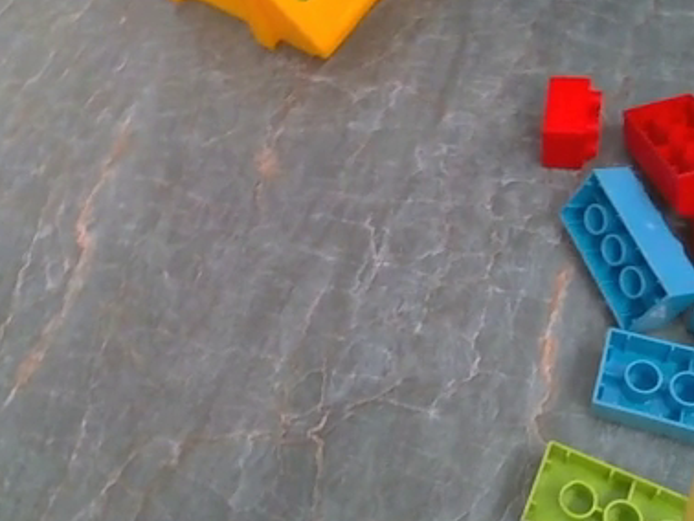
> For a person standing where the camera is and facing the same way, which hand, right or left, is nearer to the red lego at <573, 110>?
Right
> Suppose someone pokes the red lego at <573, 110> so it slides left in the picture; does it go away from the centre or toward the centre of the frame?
Toward the centre
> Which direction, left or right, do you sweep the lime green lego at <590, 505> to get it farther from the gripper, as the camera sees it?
Right
